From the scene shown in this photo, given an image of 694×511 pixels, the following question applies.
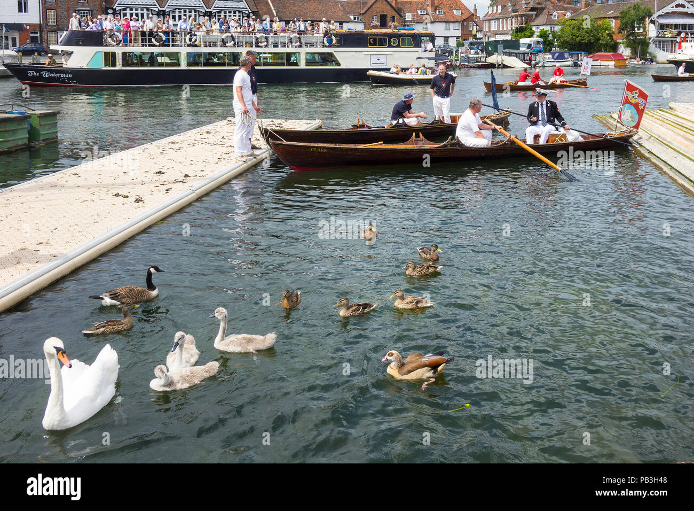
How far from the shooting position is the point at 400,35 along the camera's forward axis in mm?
61000

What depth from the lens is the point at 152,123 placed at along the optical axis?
28141mm

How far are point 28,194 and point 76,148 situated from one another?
819cm

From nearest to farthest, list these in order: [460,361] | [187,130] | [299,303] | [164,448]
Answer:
[164,448], [460,361], [299,303], [187,130]

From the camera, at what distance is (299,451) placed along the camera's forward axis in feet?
19.8

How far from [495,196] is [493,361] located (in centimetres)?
863

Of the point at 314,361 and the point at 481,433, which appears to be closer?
the point at 481,433

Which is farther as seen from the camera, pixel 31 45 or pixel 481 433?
pixel 31 45

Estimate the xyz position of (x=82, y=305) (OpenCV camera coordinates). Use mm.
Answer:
(-3851, 727, 9016)

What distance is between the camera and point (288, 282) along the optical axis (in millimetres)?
9984

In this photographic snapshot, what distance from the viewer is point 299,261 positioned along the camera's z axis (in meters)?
11.0

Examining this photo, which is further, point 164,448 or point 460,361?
point 460,361

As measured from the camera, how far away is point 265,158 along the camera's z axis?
19.5 meters

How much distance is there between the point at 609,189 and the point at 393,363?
11331 millimetres

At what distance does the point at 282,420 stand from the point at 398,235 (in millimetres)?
6507

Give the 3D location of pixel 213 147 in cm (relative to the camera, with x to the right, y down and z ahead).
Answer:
(-441, -357, 2044)

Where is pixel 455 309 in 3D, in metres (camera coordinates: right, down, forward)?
(1.59, 0.79, 9.06)

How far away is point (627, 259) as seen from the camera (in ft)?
35.8

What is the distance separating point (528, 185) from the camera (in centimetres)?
1669

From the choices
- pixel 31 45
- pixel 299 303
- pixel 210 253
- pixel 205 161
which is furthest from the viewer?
pixel 31 45

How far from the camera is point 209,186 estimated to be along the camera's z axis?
15453 millimetres

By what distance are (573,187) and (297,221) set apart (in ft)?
25.2

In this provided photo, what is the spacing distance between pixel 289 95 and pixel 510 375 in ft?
131
